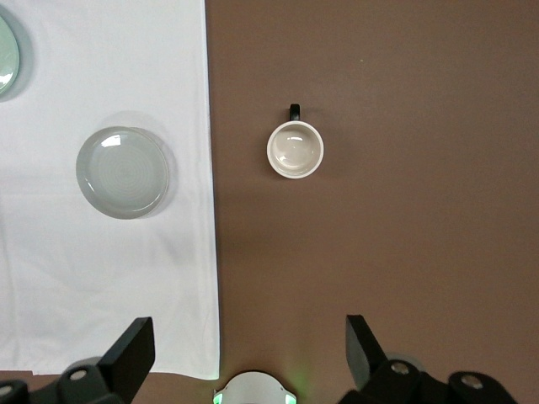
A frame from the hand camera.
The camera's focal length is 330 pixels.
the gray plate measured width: 18 cm
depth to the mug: 63 cm
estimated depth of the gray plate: 65 cm
